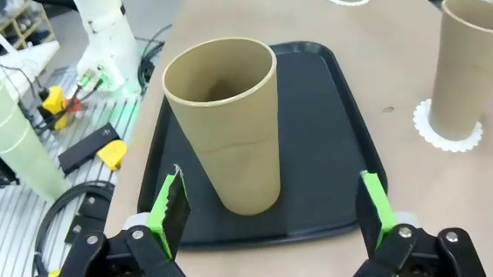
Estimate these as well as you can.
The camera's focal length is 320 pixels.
The true width of the tray cup at (220, 85) is 73 millimeters.
The range from the camera to the tray cup at (220, 85) is 283 millimeters.
